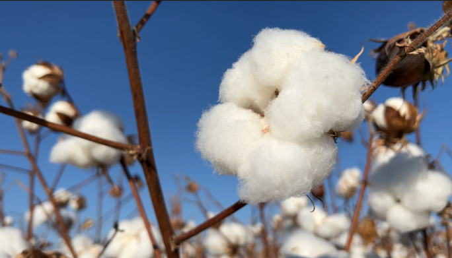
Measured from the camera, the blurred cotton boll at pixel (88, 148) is 0.377 metres away.
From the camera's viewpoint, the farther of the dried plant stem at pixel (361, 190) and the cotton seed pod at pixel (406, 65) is the dried plant stem.
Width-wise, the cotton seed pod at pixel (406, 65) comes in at 0.031 metres.
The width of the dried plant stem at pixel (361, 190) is 0.005 metres.
